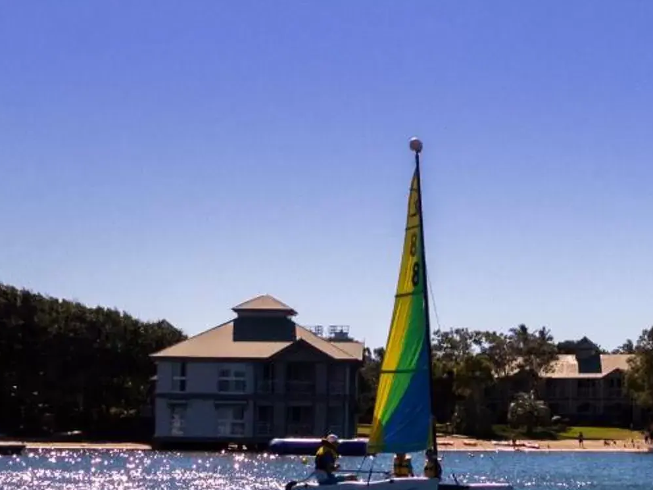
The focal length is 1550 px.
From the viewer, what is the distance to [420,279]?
164 ft

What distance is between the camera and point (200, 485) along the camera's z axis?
6882 centimetres

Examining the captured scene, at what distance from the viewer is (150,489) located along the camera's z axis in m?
65.5

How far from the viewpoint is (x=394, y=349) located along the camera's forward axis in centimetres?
5084

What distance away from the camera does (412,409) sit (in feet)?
167

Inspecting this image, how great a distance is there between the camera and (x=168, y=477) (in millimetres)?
75403
